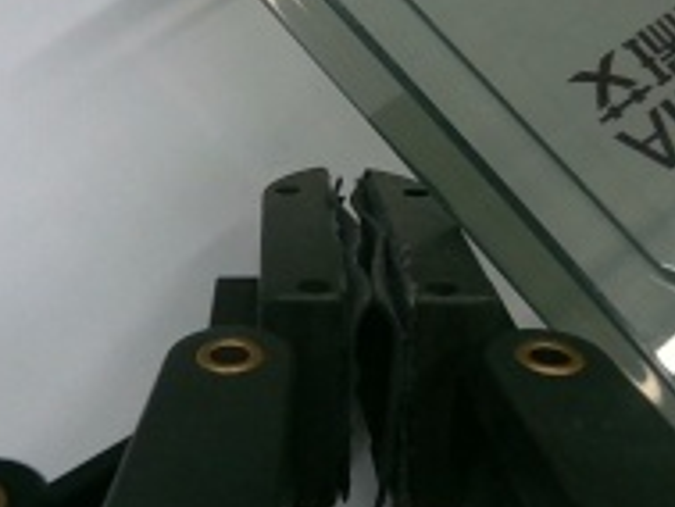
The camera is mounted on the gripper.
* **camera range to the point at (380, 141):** 11.7 cm.
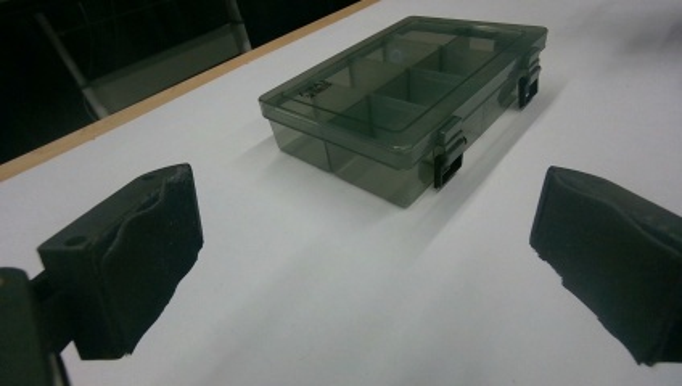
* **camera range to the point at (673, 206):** 18.7 cm.
